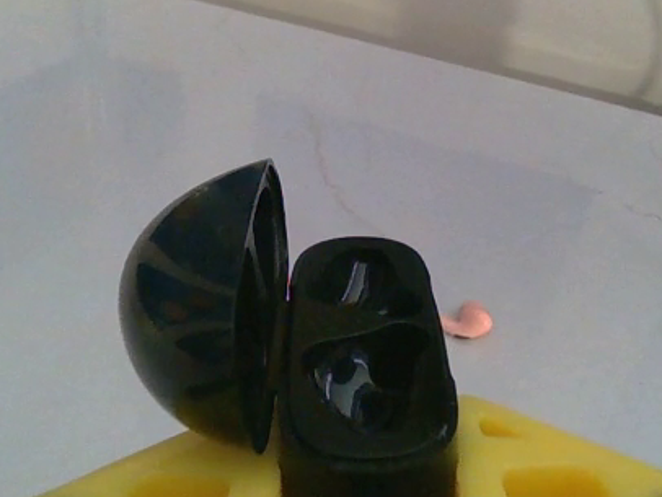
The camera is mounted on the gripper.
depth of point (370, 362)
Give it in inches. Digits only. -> 3.2
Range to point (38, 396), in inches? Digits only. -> 10.5
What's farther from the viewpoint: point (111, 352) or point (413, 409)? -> point (111, 352)
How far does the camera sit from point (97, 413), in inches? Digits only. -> 10.4
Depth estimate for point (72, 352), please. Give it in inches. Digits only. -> 11.3
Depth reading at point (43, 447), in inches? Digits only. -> 9.8
